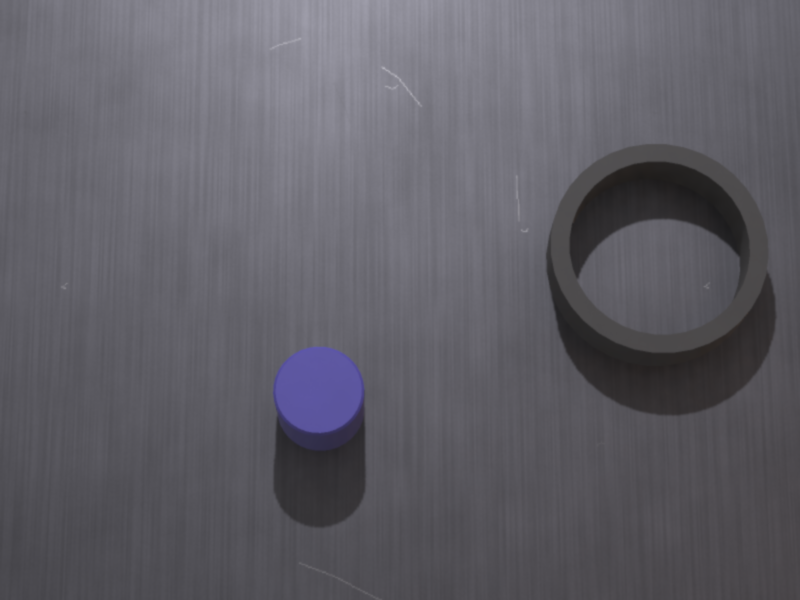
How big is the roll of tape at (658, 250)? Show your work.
True span ≈ 9.4 cm
Edge pixels: (619, 359), (694, 151)
Span in pixels = √((694 − 619)² + (359 − 151)²) = 221 px
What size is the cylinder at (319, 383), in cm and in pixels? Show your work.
True span ≈ 4.5 cm
Edge pixels: (319, 347), (319, 450)
Span in pixels = 450 − 347 = 103 px
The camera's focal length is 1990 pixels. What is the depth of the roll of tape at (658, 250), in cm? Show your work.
Depth = focal length × true span ÷ span in pixels = 1990 × 9.4 ÷ 221 = 84.6 cm
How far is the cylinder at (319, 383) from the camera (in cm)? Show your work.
Depth = focal length × true span ÷ span in pixels = 1990 × 4.5 ÷ 103 = 86.9 cm
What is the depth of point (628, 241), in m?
0.86
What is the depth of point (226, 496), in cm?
83.0
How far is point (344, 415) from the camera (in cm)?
80.4
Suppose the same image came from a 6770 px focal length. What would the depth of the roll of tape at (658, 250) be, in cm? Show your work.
Depth = focal length × true span ÷ span in pixels = 6770 × 9.4 ÷ 221 = 288.0 cm
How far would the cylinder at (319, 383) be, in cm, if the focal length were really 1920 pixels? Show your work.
Depth = focal length × true span ÷ span in pixels = 1920 × 4.5 ÷ 103 = 83.9 cm
